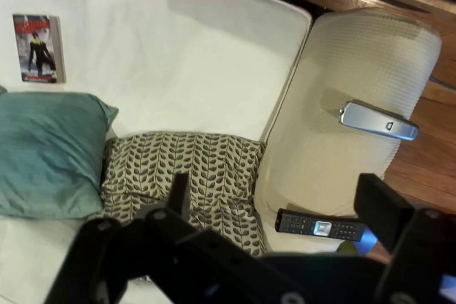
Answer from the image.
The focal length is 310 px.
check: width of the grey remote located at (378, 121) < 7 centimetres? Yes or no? yes
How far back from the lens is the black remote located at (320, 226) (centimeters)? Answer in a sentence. Seen from the camera, the black remote located at (320, 226) lies at a depth of 65.1 centimetres.
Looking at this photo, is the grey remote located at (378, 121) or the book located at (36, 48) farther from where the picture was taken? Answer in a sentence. Between the grey remote located at (378, 121) and the book located at (36, 48), the more distant from the lens is the book.
